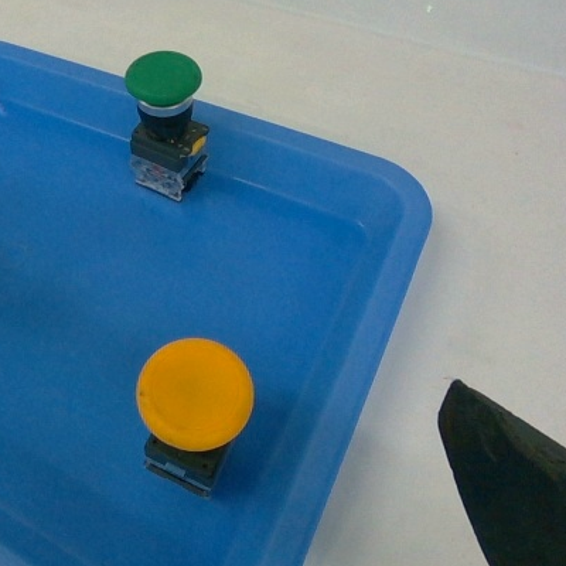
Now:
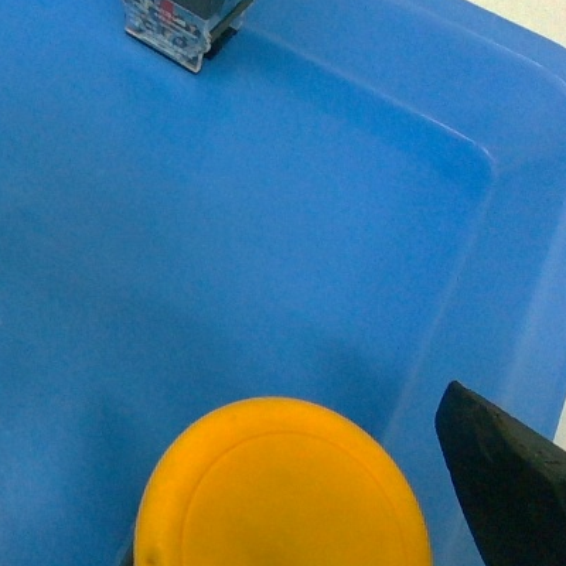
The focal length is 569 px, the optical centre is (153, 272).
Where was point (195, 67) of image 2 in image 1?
[178, 197]
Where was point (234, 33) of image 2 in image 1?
[201, 174]
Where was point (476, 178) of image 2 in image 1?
[356, 242]
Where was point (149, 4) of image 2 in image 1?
[146, 167]
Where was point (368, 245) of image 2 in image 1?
[288, 288]
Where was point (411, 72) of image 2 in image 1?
[308, 184]
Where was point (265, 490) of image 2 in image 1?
[184, 367]
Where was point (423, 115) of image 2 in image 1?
[322, 207]
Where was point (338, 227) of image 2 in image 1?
[270, 280]
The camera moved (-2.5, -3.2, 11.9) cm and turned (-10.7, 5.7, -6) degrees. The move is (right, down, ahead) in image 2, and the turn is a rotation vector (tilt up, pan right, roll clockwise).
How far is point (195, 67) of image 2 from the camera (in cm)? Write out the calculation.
Same point in image 1: (178, 197)
Lens distortion: small
Corrected for the turn = (178, 197) rotated by (10.7, -5.7, 6) degrees = (135, 85)
Shift in x = 135 − 195 = -60 px
Pixels from centre = 135 − 153 = -18 px
Depth = (focal length × move right − pixels from centre × move ahead) / shift = (569 × (-2.5) − (-18) × 11.9) / (-60) = (-1422.5 − (-214.2)) / (-60) = -1208.3 / (-60) = 20.1 cm
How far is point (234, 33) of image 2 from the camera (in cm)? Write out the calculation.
Same point in image 1: (201, 174)
Lens distortion: small
Corrected for the turn = (201, 174) rotated by (10.7, -5.7, 6) degrees = (161, 63)
Shift in x = 161 − 234 = -73 px
Pixels from centre = 161 − 153 = 8 px
Depth = (focal length × move right − pixels from centre × move ahead) / shift = (569 × (-2.5) − 8 × 11.9) / (-73) = (-1422.5 − 95.2) / (-73) = -1517.7 / (-73) = 20.8 cm
